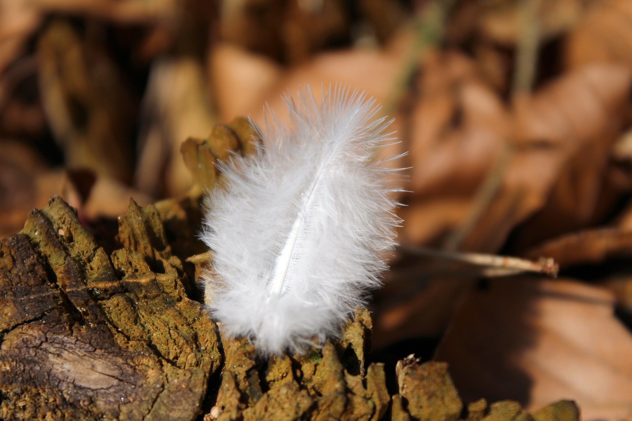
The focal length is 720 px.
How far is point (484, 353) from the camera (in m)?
0.140
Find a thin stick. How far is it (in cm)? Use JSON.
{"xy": [493, 261], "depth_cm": 13.4}
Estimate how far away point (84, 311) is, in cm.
10.7
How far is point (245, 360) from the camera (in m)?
0.105
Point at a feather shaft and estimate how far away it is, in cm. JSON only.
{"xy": [302, 223], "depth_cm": 11.4}
